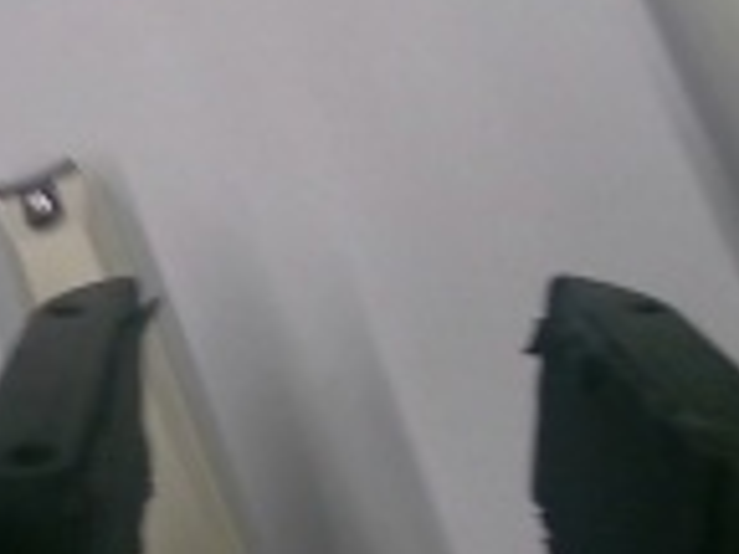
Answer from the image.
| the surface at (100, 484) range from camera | 7cm |
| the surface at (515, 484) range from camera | 13cm |
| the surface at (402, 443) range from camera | 13cm |
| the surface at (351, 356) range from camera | 13cm |
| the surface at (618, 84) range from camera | 14cm |
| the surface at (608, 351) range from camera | 8cm |
